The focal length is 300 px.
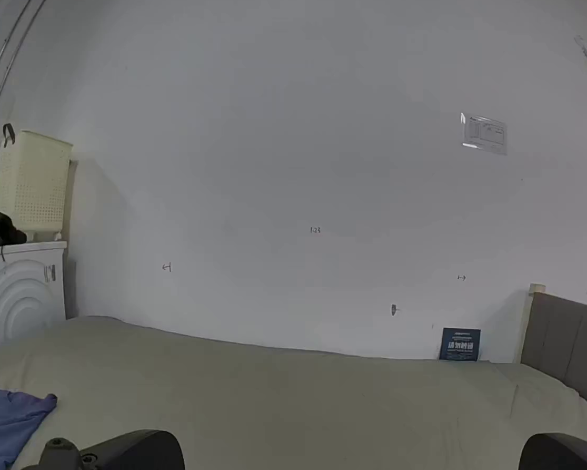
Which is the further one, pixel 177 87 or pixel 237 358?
pixel 177 87

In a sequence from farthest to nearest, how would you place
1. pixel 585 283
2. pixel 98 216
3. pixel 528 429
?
pixel 98 216, pixel 585 283, pixel 528 429

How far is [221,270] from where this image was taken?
4.016ft

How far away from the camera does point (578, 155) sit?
0.982 metres

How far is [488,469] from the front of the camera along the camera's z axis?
0.353 metres

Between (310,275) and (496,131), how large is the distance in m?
1.025

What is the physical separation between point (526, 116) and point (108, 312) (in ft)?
7.264

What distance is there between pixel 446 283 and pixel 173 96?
4.928 feet

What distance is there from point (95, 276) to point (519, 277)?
2010mm

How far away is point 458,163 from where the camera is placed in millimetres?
1090

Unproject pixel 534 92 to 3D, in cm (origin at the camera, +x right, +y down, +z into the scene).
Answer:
(109.4, -76.4, 103.8)

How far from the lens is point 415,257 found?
1.098 meters

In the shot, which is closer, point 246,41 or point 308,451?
point 308,451

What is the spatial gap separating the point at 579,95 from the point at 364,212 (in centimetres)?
138.8

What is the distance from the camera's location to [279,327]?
116.7 centimetres

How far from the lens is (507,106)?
106.1cm

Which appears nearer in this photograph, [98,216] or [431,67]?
[431,67]

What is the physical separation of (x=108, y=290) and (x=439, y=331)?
5.104 feet

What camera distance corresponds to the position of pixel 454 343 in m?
1.045

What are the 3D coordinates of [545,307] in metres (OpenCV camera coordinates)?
(0.936, 0.242, 0.822)

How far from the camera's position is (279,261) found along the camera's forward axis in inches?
46.62

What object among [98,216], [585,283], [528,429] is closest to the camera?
[528,429]

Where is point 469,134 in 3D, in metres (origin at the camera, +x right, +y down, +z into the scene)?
(0.715, -0.459, 1.088)
